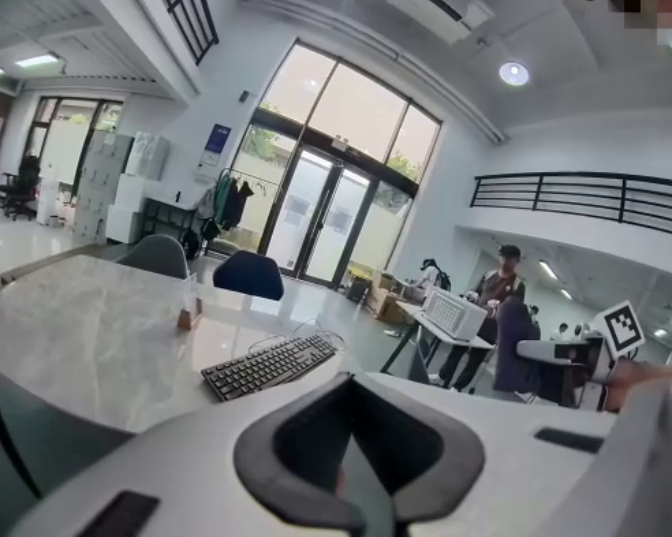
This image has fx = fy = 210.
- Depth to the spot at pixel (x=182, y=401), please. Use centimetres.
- Estimated at 31.1 cm.
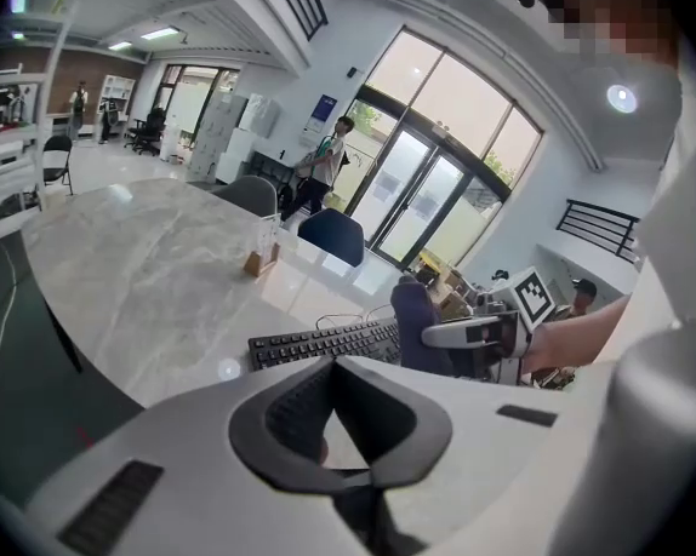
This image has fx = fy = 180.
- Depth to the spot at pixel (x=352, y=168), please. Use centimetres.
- Estimated at 301.1 cm.
